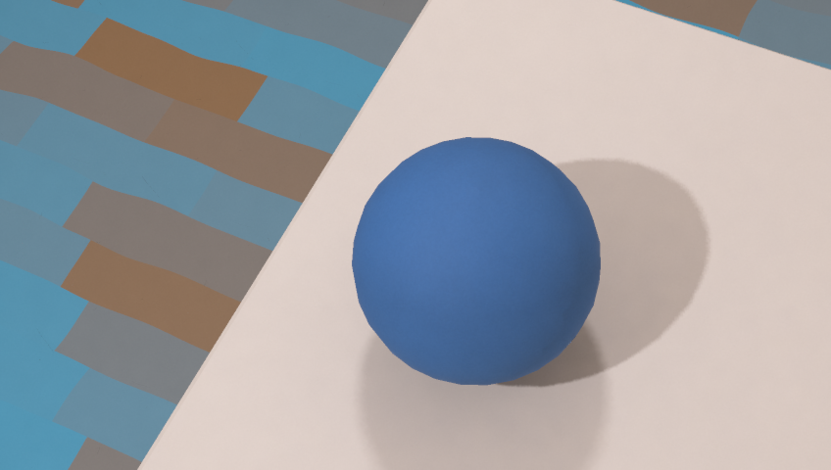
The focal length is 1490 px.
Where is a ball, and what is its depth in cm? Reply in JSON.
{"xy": [476, 260], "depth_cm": 36.7}
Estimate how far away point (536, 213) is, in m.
0.373
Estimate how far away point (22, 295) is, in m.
1.393
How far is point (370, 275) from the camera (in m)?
0.383
